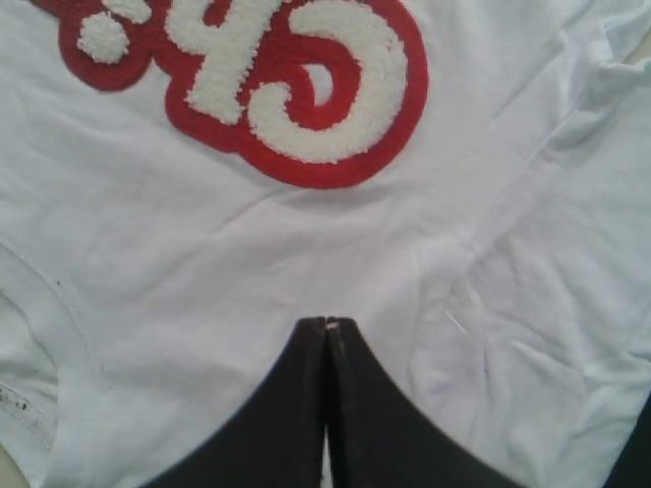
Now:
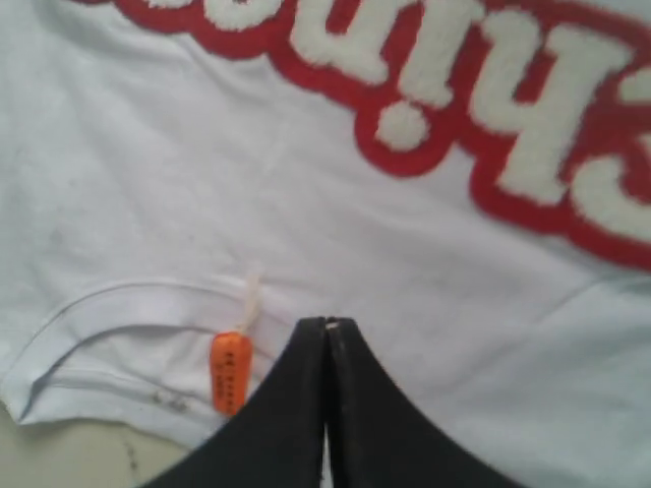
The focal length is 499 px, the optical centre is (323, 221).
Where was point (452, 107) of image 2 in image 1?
[150, 22]
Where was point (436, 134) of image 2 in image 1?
[136, 49]
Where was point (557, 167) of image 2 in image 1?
[237, 89]
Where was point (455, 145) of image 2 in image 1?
[153, 62]
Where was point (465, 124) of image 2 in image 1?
[161, 41]
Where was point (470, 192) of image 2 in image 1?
[165, 109]
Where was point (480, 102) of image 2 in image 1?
[175, 20]
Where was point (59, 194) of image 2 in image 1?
out of view
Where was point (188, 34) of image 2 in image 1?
out of view
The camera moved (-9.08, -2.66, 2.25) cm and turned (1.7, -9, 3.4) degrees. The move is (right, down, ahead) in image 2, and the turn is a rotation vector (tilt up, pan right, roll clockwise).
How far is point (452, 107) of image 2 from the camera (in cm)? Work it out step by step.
In image 1: (150, 22)
Lens distortion: small
With the camera's turn undone = (150, 22) rotated by (-1.7, 9, -3.4) degrees = (225, 55)
Disparity in x = 225 - 452 = -227 px
Pixels from centre = 225 - 323 = -98 px
Depth = (focal length × move right - pixels from centre × move ahead) / disparity = (499 × (-9.08) - (-98) × 2.25) / (-227) = (-4530.92 - (-220.5)) / (-227) = -4310.42 / (-227) = 19.0 cm
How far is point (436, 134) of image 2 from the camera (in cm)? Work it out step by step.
In image 1: (136, 49)
Lens distortion: small
With the camera's turn undone = (136, 49) rotated by (-1.7, 9, -3.4) degrees = (214, 81)
Disparity in x = 214 - 436 = -222 px
Pixels from centre = 214 - 323 = -109 px
Depth = (focal length × move right - pixels from centre × move ahead) / disparity = (499 × (-9.08) - (-109) × 2.25) / (-222) = (-4530.92 - (-245.25)) / (-222) = -4285.67 / (-222) = 19.3 cm
